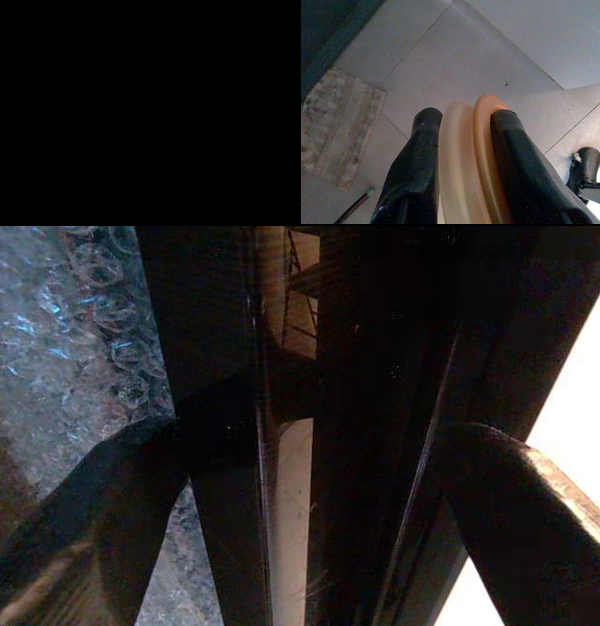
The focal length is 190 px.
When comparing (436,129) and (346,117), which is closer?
(436,129)

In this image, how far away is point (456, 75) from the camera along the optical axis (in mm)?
659

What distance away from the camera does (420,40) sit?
26.57 inches

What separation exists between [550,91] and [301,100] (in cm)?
89.9

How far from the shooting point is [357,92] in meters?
0.708

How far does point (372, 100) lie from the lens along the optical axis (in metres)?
0.704

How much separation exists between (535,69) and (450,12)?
349 millimetres

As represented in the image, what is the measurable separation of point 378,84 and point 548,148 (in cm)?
63.3

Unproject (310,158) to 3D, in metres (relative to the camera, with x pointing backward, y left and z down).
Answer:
(-0.735, 0.551, 0.187)

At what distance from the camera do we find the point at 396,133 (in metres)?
0.702

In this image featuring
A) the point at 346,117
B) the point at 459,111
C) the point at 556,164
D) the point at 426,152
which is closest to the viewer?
the point at 426,152

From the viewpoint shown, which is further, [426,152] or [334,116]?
[334,116]

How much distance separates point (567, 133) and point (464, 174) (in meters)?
0.657

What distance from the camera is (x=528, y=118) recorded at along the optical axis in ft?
2.039

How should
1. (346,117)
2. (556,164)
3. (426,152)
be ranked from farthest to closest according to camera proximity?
(346,117) > (556,164) > (426,152)

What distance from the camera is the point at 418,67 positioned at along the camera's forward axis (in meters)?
0.679

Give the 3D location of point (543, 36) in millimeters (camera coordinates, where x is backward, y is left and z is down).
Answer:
(-448, -218, -177)

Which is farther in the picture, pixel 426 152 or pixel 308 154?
pixel 308 154

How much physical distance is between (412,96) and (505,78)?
329 millimetres

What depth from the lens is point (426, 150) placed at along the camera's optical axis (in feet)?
0.208

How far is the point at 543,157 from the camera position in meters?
0.064

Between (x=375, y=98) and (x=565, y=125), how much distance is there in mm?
659

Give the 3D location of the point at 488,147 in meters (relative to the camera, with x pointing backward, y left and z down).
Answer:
(-0.073, -0.014, 0.014)
